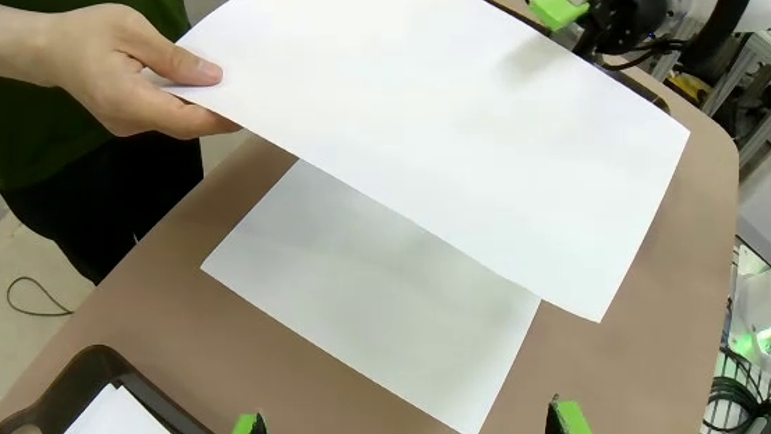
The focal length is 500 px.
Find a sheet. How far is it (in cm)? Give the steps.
Pixel: (386, 297)
Edge pixels: (247, 215), (507, 370)
Size in the image = √((507 − 247)² + (370 − 215)²) = 303 px
Physical size ≈ 29.3 cm
Depth = focal length × physical size ÷ size in the image = 500 × 29.3 ÷ 303 = 48.3 cm
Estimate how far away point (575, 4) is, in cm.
25.4
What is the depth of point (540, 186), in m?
0.285
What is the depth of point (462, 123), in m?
0.296
